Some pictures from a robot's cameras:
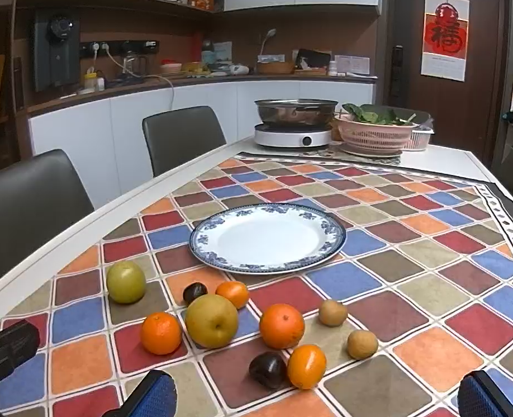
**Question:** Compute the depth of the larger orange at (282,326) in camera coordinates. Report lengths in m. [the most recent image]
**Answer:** 0.28 metres.

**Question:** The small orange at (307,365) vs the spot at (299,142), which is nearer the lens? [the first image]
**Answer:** The small orange at (307,365).

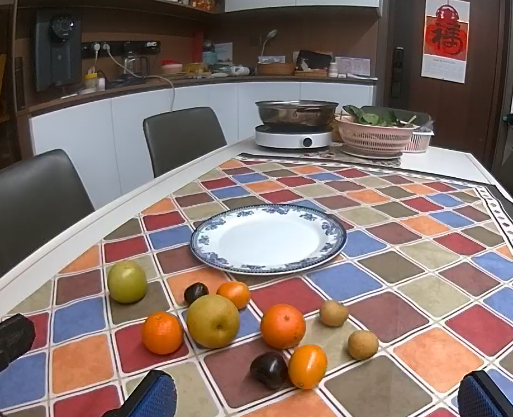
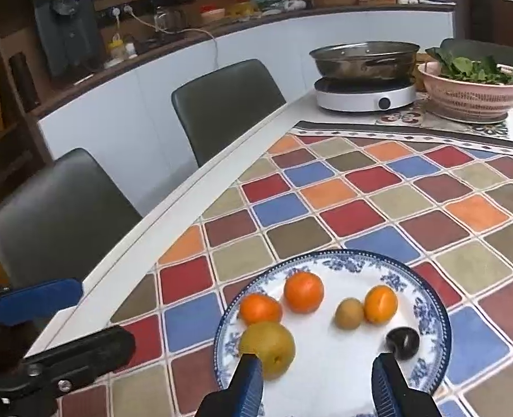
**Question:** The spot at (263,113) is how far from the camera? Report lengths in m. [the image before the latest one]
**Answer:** 1.08 metres.

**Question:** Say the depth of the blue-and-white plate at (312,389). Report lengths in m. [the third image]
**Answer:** 0.26 metres.

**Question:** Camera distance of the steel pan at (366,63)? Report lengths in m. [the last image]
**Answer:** 0.66 metres.

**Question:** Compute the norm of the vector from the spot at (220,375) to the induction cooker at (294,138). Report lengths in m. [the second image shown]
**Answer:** 0.83 metres.

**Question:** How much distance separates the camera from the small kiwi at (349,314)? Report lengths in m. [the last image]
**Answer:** 0.29 metres.

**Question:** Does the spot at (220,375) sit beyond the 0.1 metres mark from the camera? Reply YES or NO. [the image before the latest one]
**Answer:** YES.

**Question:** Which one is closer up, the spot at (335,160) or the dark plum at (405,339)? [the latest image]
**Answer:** The dark plum at (405,339).

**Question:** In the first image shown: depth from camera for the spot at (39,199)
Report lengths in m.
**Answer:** 0.87 metres.

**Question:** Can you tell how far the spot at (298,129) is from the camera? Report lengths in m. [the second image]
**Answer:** 1.03 metres.

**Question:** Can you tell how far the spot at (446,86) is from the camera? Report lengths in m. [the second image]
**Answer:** 2.16 metres.

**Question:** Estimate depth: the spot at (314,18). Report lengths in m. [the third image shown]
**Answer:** 1.78 metres.

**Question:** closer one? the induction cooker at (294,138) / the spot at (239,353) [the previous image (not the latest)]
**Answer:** The spot at (239,353).

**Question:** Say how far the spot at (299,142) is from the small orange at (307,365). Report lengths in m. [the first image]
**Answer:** 0.83 metres.

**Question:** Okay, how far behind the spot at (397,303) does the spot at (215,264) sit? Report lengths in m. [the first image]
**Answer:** 0.07 metres.

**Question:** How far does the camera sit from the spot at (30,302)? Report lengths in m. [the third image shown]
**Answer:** 0.16 metres.

